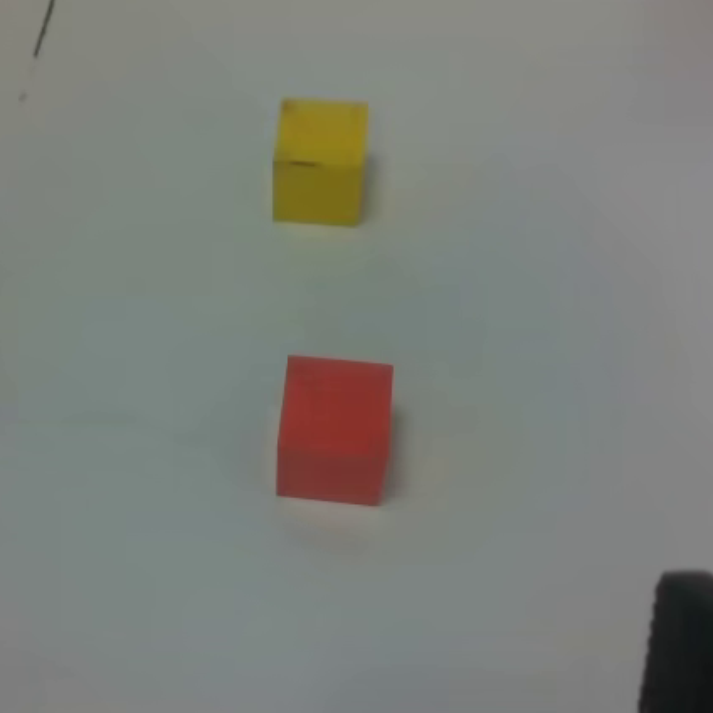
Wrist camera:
Which edge of the image, left or right, is the gripper closer to than the yellow cube at [322, 148] is? Answer in JSON. -> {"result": "left"}
Someone who gets it right says the red block at [337, 401] is on which side of the gripper in the camera view, right or left? Answer in JSON. -> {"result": "right"}
